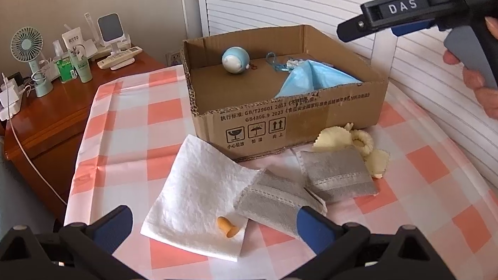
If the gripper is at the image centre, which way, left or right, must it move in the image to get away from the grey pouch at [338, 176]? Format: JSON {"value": "left"}
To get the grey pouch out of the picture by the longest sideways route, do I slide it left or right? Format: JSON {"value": "left"}
